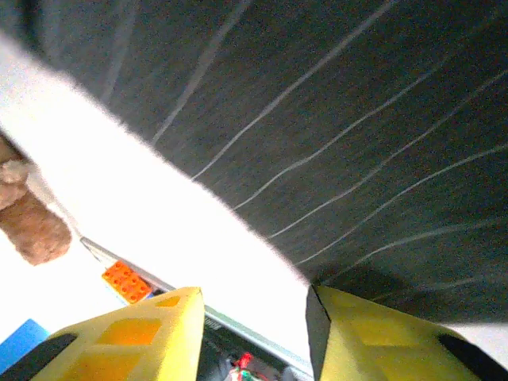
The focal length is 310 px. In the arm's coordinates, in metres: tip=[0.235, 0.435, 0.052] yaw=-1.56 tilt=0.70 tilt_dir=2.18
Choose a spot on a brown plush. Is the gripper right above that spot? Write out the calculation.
Brown plush: at (27, 223)
Going straight down, the gripper lands at: (306, 232)
Gap right in the image ≈ -0.309 m
Gap up in the image ≈ -0.192 m (measured in the arm's xy plane; from this camera angle, the point appears above the landing spot)
Image right, in the arm's axes = (cos(yaw), sin(yaw)) = (cos(-1.56), sin(-1.56)) = (0.011, -1.000)
Image up, in the arm's axes = (-sin(yaw), cos(yaw)) = (1.000, 0.011)
Move = gap right * image right + gap up * image up = -0.309 * (0.011, -1.000) + (-0.192) * (1.000, 0.011) = (-0.195, 0.307) m
New position = tip + move = (0.235, 0.435) + (-0.195, 0.307) = (0.040, 0.742) m
Distance to move = sqrt((-0.195)^2 + 0.307^2) = 0.364 m
Lined up (within 0.02 m)? 0.364 >= 0.02, so no
